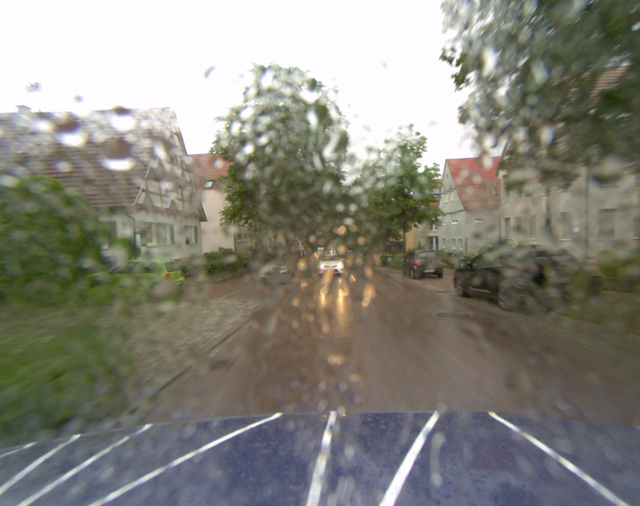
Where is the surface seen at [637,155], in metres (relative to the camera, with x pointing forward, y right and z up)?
(4.58, 4.95, 1.52)

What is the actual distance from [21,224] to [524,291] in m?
13.5

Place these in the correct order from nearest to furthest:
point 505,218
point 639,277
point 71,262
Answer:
point 639,277
point 71,262
point 505,218

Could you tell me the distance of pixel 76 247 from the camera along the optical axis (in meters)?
10.2

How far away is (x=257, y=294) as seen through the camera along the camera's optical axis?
1351cm

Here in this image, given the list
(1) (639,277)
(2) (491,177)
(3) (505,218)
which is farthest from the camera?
(2) (491,177)

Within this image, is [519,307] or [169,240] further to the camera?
[169,240]

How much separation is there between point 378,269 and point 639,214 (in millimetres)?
20853

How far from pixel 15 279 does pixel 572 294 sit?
14.4m

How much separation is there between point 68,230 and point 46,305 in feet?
7.60

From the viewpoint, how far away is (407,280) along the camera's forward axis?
16.6 m

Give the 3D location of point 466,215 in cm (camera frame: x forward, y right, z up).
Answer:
(2871, 1402, 350)

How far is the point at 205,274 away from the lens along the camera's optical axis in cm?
1982

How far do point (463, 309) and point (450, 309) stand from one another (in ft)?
1.13

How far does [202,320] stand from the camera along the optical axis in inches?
331

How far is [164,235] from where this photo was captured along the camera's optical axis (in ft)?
64.2

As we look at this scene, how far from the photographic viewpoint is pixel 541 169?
18.7 feet

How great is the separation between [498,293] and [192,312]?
340 inches

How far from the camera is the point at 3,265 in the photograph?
30.0 ft

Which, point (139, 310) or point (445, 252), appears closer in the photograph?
point (139, 310)

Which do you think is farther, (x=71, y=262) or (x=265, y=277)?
(x=265, y=277)

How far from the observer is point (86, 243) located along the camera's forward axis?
34.4 feet

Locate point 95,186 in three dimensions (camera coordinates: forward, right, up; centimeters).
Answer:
(1634, -1140, 336)
